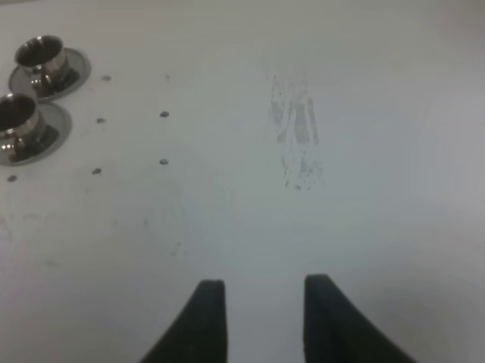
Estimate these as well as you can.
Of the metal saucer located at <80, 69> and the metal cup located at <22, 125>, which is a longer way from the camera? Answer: metal saucer
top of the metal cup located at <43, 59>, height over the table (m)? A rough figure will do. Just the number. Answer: 0.05
